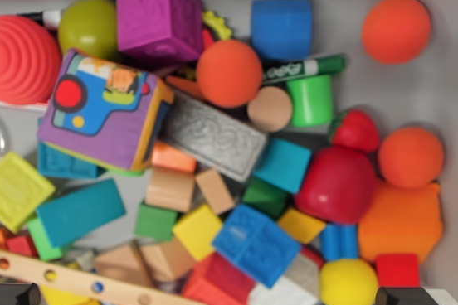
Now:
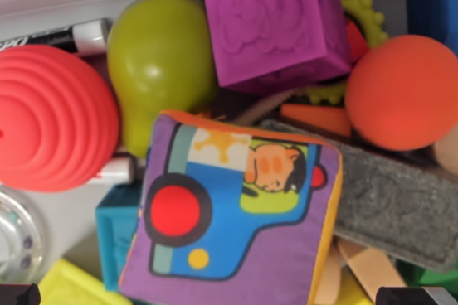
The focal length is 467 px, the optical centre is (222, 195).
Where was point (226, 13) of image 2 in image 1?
[125, 10]
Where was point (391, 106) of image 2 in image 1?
[212, 75]
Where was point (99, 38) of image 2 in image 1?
[58, 20]
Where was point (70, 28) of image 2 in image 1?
[41, 12]
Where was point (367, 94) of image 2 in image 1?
[202, 68]
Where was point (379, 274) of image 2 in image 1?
[215, 190]
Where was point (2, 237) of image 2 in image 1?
out of view
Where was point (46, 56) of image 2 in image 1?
[23, 21]
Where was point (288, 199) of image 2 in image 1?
[128, 97]
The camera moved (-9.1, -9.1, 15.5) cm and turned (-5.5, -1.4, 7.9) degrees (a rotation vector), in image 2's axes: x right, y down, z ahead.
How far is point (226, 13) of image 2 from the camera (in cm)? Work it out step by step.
In image 1: (125, 10)
Lens distortion: small
With the camera's turn undone = (125, 10) rotated by (5.5, 1.4, -7.9) degrees = (104, -28)
Shift in x = 104 - 226 = -122 px
Pixels from centre = 104 - 222 = -118 px
Depth = (focal length * move right - pixels from centre * move ahead) / shift = (467 * (-9.1) - (-118) * 15.5) / (-122) = (-4249.7 - (-1829)) / (-122) = -2420.7 / (-122) = 19.8 cm
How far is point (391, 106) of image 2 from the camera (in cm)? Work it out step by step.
In image 1: (212, 75)
Lens distortion: small
With the camera's turn undone = (212, 75) rotated by (5.5, 1.4, -7.9) degrees = (203, 28)
Shift in x = 203 - 391 = -188 px
Pixels from centre = 203 - 222 = -19 px
Depth = (focal length * move right - pixels from centre * move ahead) / shift = (467 * (-9.1) - (-19) * 15.5) / (-188) = (-4249.7 - (-294.5)) / (-188) = -3955.2 / (-188) = 21.0 cm
